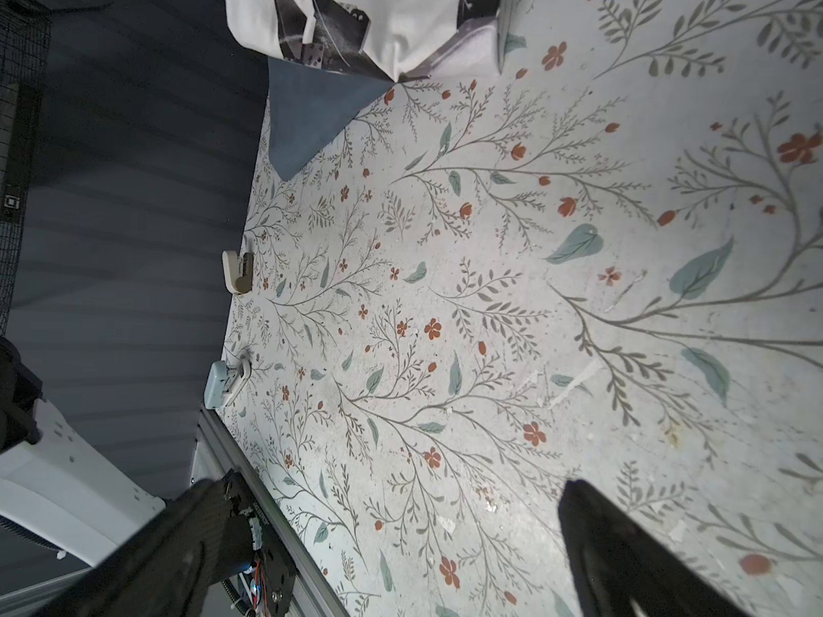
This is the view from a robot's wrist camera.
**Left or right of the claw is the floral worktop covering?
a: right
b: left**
a

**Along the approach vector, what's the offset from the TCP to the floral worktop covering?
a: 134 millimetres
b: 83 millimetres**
a

